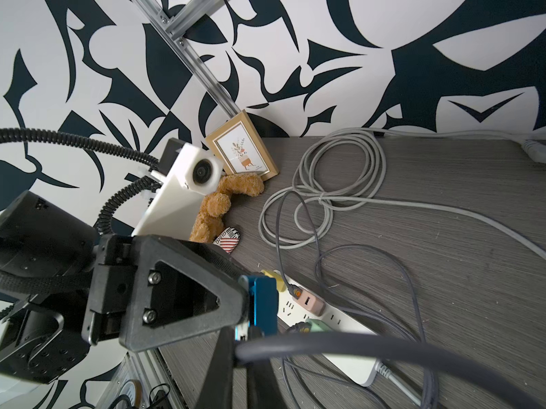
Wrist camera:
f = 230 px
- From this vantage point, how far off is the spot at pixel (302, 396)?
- 39.6 centimetres
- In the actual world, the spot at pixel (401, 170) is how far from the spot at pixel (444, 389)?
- 33.5 centimetres
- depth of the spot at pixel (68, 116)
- 46.6 centimetres
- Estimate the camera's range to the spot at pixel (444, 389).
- 32.8 centimetres
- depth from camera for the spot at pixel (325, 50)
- 47.1 centimetres
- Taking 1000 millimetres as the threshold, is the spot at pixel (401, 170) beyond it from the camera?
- no
